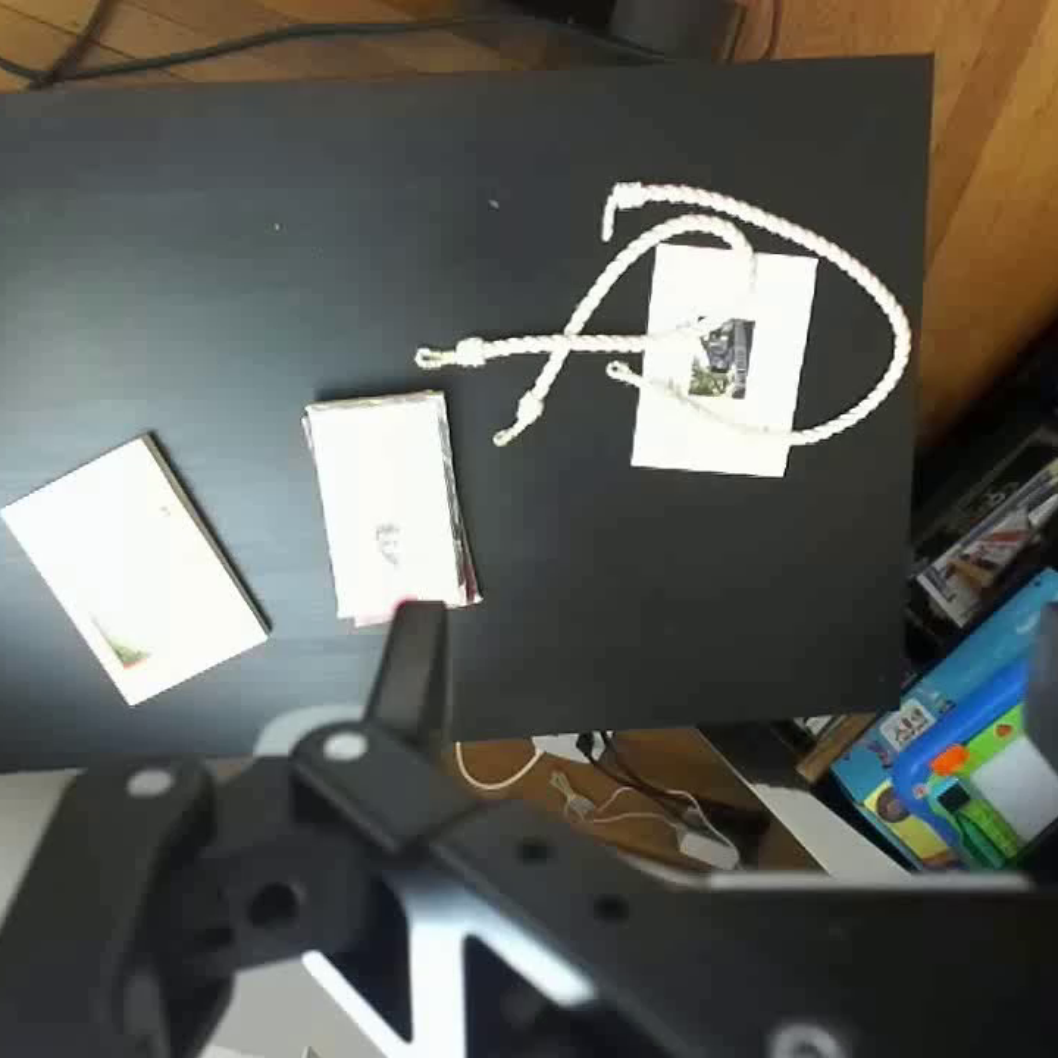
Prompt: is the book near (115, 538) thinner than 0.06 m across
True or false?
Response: False

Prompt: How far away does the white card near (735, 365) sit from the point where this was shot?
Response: 0.881 m

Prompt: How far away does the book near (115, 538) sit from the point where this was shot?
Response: 0.885 m

